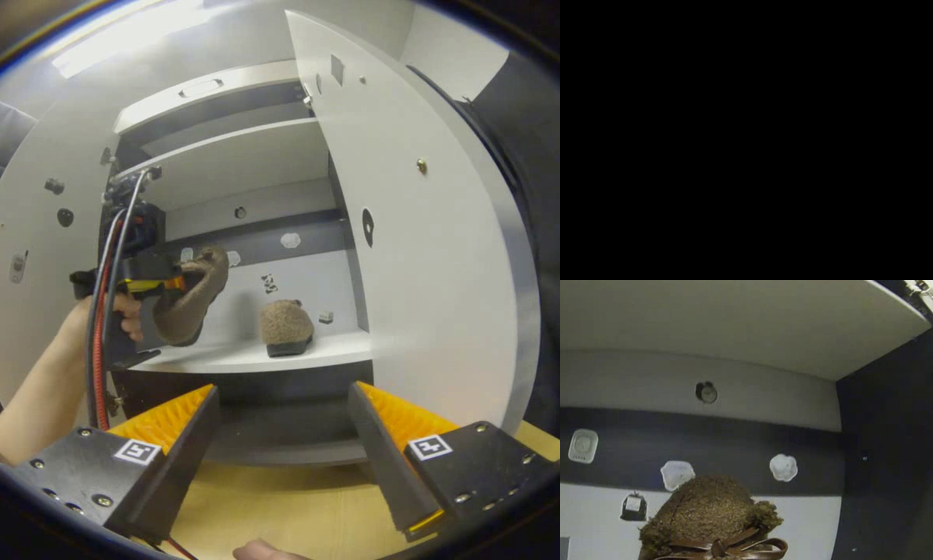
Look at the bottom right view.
Point [613, 291] has a depth from the camera of 223 millimetres.
Looking through the camera, point [819, 367] is about 424 millimetres away.
The depth of point [665, 360] is 348 millimetres.
In this image, point [855, 444] is behind point [606, 301] by roughly 175 millimetres.
Judging by eye, point [863, 466] is 382 millimetres from the camera.
The camera is separated from point [843, 471] by 429 millimetres.
